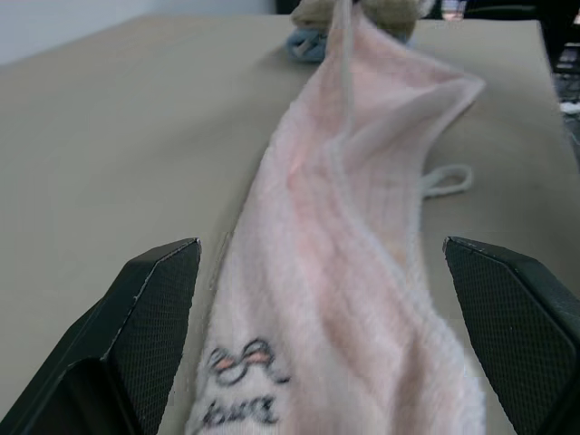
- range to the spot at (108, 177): 28.8 centimetres.
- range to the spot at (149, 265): 7.5 centimetres.
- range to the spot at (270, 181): 24.5 centimetres.
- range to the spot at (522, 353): 6.8 centimetres.
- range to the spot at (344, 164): 26.5 centimetres.
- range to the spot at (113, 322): 6.1 centimetres.
